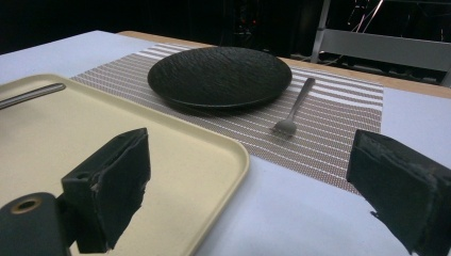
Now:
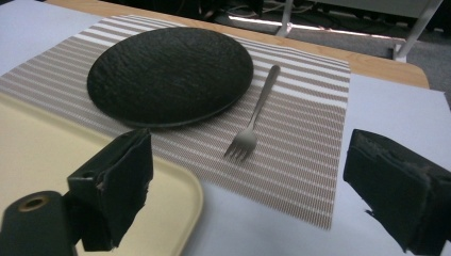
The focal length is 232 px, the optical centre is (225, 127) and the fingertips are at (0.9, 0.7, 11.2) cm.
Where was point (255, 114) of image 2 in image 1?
[293, 110]
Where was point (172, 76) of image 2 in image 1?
[218, 79]
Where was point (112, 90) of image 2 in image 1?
[167, 84]
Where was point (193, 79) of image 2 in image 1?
[236, 82]
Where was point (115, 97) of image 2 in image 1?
[170, 89]
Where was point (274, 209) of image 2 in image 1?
[313, 178]
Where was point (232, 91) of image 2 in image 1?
[272, 89]
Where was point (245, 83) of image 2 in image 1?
[284, 84]
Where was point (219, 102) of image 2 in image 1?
[261, 96]
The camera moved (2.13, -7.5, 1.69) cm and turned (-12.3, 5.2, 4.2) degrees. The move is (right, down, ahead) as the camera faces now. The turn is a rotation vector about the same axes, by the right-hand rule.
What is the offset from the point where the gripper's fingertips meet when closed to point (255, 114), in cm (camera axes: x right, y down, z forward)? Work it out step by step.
In image 1: (293, 110)
Lens distortion: small
Corrected for the turn = (293, 110) rotated by (12.3, -5.2, -4.2) degrees = (270, 55)
Shift in y = 55 - 114 = -59 px
Pixels from centre = 55 - 127 = -72 px
Depth = (focal length × move down - pixels from centre × move ahead) / shift = (232 × (-7.5) - (-72) × 1.69) / (-59) = (-1740 - (-121.68)) / (-59) = -1618.32 / (-59) = 27.4 cm
Right of the camera = (x - centre x) × depth / focal length = (255 - 225) × 27.4 / 232 = 3.5 cm
Down from the camera = (y - centre y) × depth / focal length = (114 - 127) × 27.4 / 232 = -1.5 cm
From the fingertips = (right, down, depth) - fingertips = (3.5, -1.5, 27.4) - (0.9, 0.7, 11.2) = (2.6, -2.2, 16.2) cm
Is that point where the fingertips would close? no
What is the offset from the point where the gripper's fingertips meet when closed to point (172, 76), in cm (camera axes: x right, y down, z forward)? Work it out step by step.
In image 1: (218, 79)
Lens distortion: small
Corrected for the turn = (218, 79) rotated by (12.3, -5.2, -4.2) degrees = (190, 25)
Shift in y = 25 - 76 = -51 px
Pixels from centre = 25 - 127 = -102 px
Depth = (focal length × move down - pixels from centre × move ahead) / shift = (232 × (-7.5) - (-102) × 1.69) / (-51) = (-1740 - (-172.38)) / (-51) = -1567.62 / (-51) = 30.7 cm
Right of the camera = (x - centre x) × depth / focal length = (172 - 225) × 30.7 / 232 = -7.0 cm
Down from the camera = (y - centre y) × depth / focal length = (76 - 127) × 30.7 / 232 = -6.7 cm
From the fingertips = (right, down, depth) - fingertips = (-7.0, -6.7, 30.7) - (0.9, 0.7, 11.2) = (-7.9, -7.4, 19.5) cm
Is that point where the fingertips would close? no
